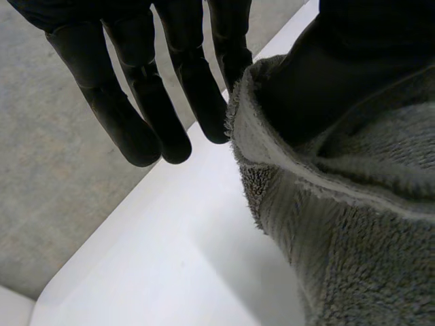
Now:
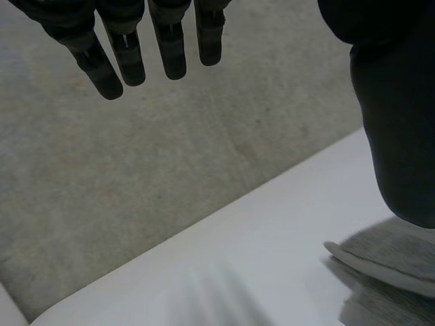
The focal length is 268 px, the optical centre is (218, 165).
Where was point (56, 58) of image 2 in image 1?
out of view
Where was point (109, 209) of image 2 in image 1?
[65, 180]
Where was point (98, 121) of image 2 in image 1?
[9, 95]
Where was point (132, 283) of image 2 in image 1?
[113, 236]
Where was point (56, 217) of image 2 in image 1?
[13, 205]
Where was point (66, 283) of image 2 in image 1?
[54, 258]
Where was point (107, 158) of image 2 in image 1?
[38, 131]
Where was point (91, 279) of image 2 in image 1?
[76, 246]
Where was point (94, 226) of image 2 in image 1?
[56, 200]
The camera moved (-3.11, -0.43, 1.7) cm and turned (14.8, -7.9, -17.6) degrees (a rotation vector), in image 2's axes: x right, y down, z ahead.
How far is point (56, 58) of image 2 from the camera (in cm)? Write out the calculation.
Match in image 1: out of view, so can't triangulate
Depth ≈ 55.8 cm
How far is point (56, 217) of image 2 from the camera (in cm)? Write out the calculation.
Match in image 1: (13, 205)
Lens distortion: small
Corrected for the turn = (13, 205) rotated by (-14.8, 7.9, 17.6) degrees = (47, 214)
Disparity in x = 47 - 56 = -9 px, too small to triangulate
Depth ≈ 57.3 cm
